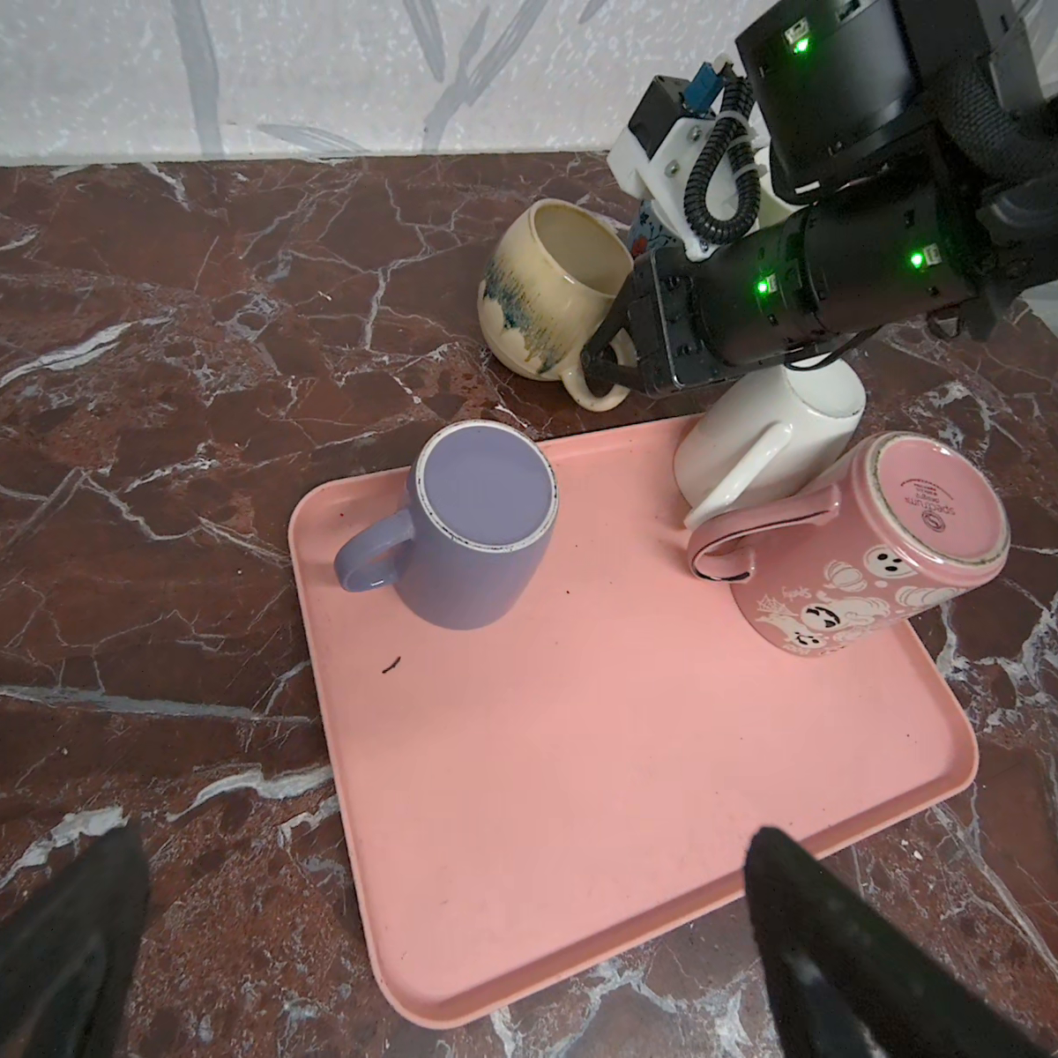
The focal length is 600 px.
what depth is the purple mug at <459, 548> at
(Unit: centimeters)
28.3 centimeters

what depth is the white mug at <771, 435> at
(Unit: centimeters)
34.9 centimeters

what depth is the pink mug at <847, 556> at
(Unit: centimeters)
30.9 centimeters

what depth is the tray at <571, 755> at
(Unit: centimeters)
33.2 centimeters

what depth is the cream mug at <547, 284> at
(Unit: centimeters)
37.3 centimeters

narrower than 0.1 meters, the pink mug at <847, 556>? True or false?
true

